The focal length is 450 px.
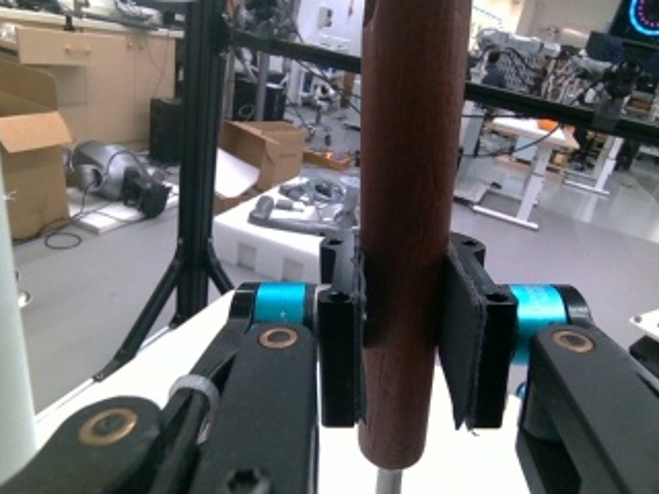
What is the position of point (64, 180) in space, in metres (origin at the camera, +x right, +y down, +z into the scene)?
(-1.170, -0.297, 2.040)

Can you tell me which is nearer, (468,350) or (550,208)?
(468,350)

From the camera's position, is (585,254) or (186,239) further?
(585,254)

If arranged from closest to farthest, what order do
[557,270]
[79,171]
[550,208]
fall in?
[79,171] → [557,270] → [550,208]

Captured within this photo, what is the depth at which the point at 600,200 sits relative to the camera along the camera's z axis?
4297 millimetres

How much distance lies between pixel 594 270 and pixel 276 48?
246.5 cm

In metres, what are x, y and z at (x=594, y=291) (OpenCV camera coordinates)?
(1.506, 0.252, 2.451)

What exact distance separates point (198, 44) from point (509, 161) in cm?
381.6

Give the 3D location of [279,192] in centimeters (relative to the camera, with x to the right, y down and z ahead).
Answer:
(-26.0, -28.5, 236.4)

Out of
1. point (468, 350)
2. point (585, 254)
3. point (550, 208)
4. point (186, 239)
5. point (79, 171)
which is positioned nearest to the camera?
point (468, 350)

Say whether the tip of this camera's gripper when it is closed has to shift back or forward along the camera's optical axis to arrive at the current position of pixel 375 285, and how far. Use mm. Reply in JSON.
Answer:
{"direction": "back", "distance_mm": 18}

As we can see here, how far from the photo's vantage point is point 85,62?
239.9 centimetres

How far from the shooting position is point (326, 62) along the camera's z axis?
1.11 m

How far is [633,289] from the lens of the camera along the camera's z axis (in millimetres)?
2563

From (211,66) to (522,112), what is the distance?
81.7 cm

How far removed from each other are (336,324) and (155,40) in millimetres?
3436

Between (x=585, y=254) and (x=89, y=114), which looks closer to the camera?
(x=89, y=114)

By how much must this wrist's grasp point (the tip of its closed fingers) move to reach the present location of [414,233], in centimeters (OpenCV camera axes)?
(0.1, -1.0, -2.4)

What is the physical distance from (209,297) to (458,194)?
2401 mm

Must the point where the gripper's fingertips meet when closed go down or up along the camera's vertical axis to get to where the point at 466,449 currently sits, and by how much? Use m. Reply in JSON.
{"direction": "down", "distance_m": 0.232}

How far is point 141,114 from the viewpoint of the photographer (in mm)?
3042

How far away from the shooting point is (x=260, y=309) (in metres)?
0.09

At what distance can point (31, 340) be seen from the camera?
1.46m

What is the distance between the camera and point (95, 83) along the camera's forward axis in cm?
263.5

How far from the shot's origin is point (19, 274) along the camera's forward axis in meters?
1.75

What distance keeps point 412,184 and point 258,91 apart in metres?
3.60

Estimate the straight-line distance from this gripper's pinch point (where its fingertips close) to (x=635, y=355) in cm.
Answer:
30.6
